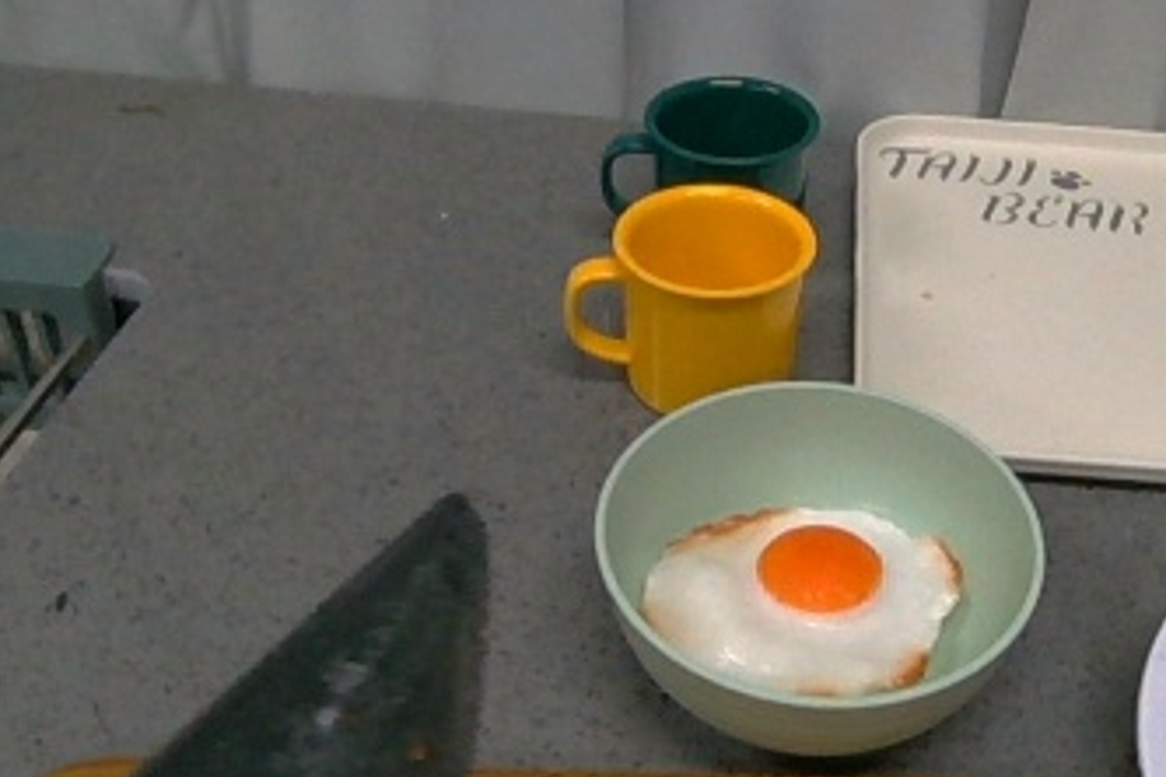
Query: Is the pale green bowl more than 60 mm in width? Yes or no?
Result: yes
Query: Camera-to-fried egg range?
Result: roughly 434 mm
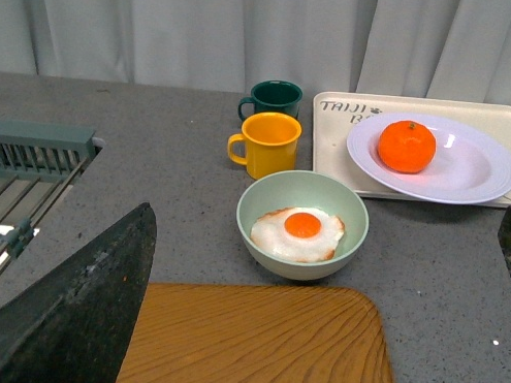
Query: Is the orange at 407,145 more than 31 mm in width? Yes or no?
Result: yes
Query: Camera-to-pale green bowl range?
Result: roughly 477 mm
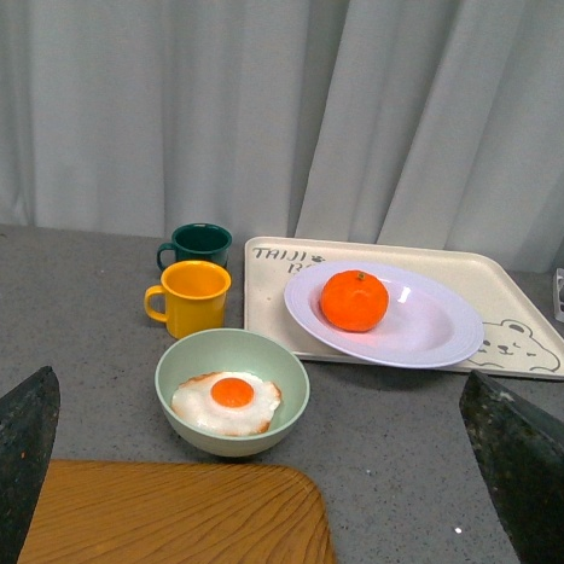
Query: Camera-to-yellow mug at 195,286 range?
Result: roughly 561 mm
